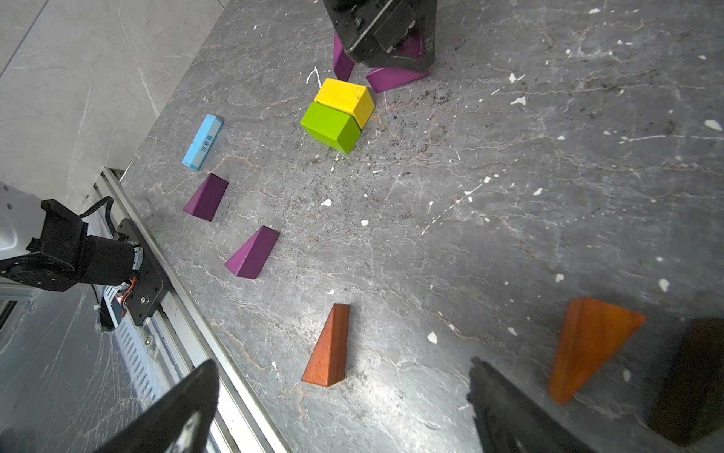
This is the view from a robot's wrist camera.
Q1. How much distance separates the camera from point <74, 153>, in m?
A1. 0.518

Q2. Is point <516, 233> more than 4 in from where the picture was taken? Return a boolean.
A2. True

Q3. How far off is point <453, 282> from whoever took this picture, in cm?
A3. 20.6

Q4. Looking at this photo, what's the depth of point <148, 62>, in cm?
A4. 53.7

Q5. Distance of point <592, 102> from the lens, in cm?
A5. 19.8

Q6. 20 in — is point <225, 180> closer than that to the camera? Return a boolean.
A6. True

